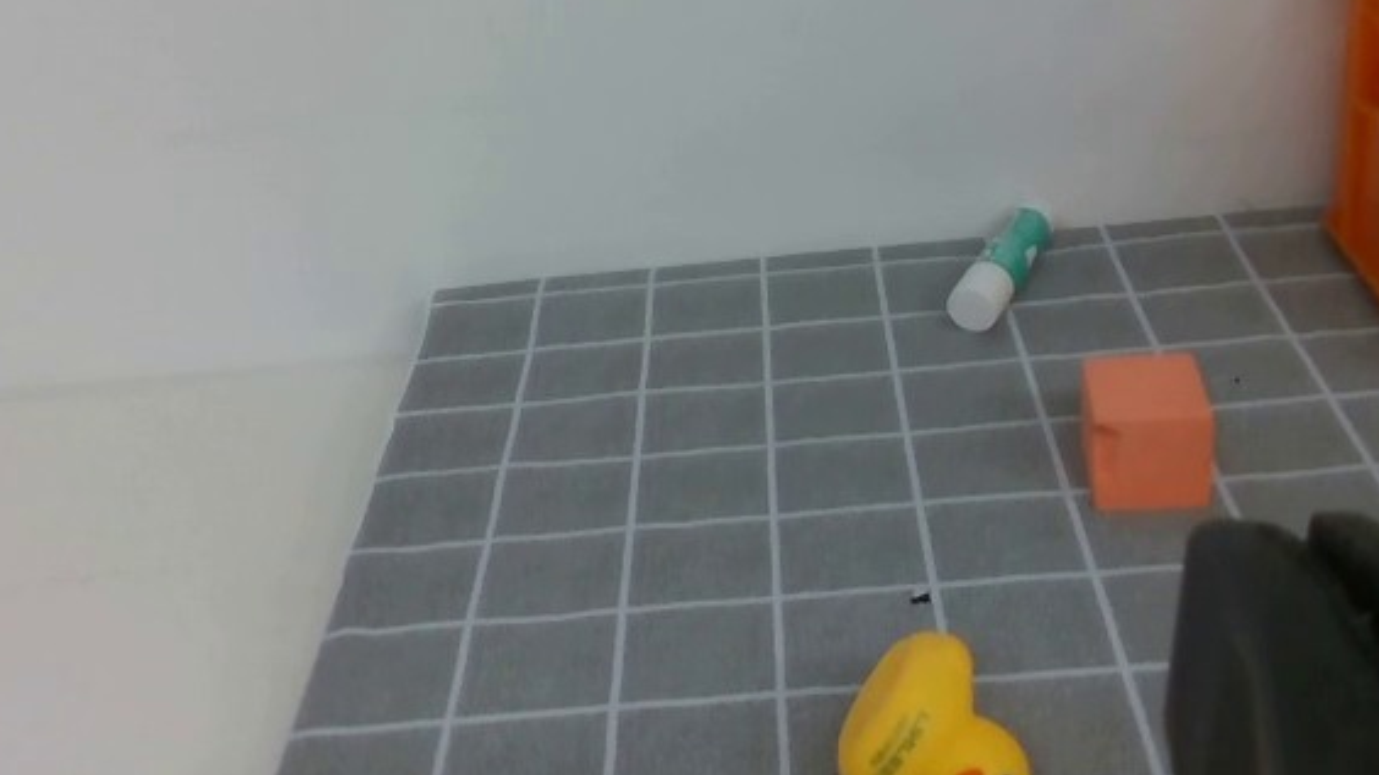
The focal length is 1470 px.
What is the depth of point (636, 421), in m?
0.565
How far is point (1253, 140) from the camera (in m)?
0.633
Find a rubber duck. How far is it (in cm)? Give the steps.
Location: (920, 746)
Edges: (844, 726), (1001, 726)
Span in the image = 1001 − 844 = 157 px
Actual span ≈ 4.0 cm
Depth = focal length × actual span ÷ span in the image = 1470 × 4.0 ÷ 157 = 37.5 cm
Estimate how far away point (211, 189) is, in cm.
65.6
